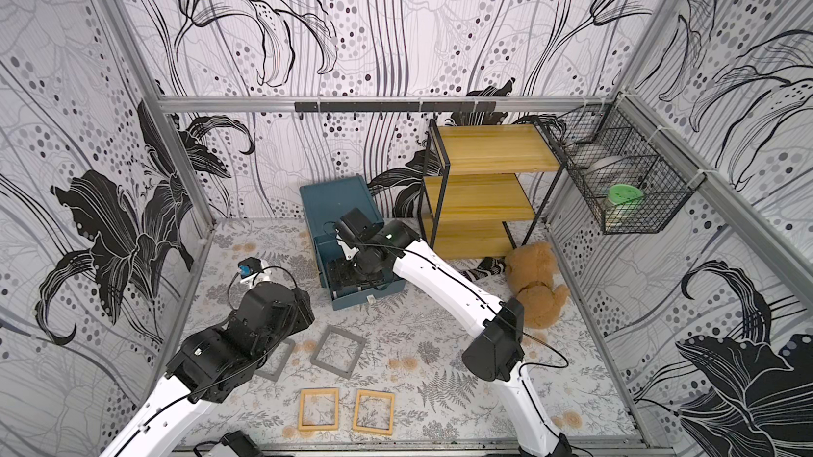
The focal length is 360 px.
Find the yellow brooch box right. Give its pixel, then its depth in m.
(374, 410), 0.840 m
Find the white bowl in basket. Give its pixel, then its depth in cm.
(598, 164), 83.4 cm
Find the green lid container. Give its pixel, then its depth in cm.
(619, 193), 80.9 cm
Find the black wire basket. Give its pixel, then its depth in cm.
(626, 168), 80.2 cm
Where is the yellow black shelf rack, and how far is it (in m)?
(485, 189), 1.082 m
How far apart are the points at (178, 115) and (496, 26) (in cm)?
83.3
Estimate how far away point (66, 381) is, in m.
0.687
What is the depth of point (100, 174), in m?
0.753
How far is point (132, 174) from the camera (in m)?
0.863
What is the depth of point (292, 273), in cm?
110.0
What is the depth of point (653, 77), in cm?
84.0
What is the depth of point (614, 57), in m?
0.871
